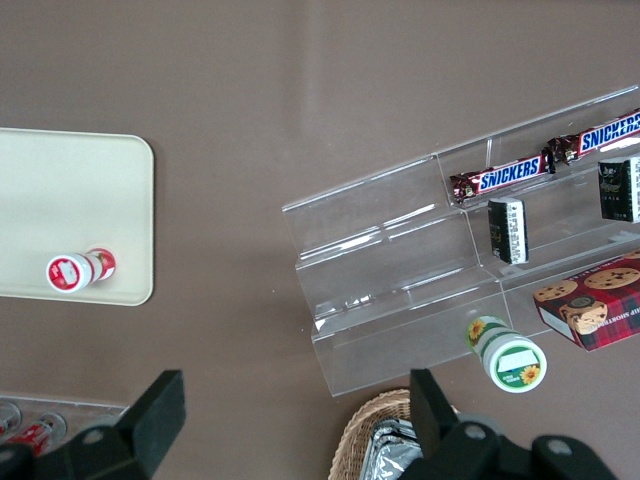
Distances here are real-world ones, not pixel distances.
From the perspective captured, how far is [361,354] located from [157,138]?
427 millimetres

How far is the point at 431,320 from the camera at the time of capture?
0.499 meters

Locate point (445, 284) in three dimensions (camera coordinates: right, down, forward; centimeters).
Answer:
(17.5, 7.0, 58.3)

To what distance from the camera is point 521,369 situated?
1.112 ft

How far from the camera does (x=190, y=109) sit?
1.893 ft

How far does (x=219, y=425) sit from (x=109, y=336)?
22.8 centimetres

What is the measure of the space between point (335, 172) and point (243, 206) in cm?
14.6

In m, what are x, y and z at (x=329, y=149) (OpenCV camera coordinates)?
(0.005, -0.127, 0.574)

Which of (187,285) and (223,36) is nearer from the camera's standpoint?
(223,36)

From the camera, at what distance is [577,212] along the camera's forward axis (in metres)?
0.571

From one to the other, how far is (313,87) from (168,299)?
38.8 cm

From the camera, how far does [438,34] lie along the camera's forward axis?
0.545m

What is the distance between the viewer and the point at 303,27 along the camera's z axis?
550 millimetres

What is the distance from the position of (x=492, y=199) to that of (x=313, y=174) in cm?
24.8

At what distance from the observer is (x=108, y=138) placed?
590 mm

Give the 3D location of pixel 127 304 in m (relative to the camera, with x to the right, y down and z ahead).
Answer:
(-0.310, 0.105, 0.623)

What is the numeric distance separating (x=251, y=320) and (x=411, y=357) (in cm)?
25.1

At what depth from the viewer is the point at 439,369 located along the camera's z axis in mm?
621

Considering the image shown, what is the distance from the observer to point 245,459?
656mm

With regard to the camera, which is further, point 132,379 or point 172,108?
point 132,379
